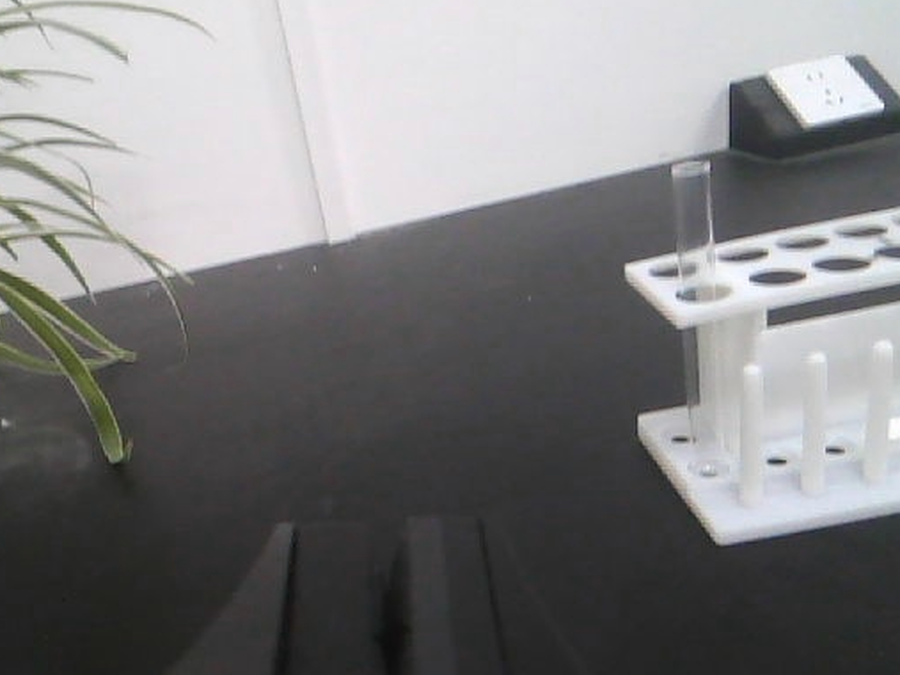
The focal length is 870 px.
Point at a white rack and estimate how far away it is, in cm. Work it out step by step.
Pixel: (838, 412)
Edge pixels: (788, 229), (843, 521)
Span in the image = √((843 − 788)² + (521 − 229)²) = 297 px
Real span ≈ 14.3 cm
Depth = focal length × real span ÷ span in the image = 870 × 14.3 ÷ 297 = 41.9 cm
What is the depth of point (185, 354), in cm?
68.8
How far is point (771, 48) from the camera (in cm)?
92.0
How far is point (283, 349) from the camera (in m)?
0.666
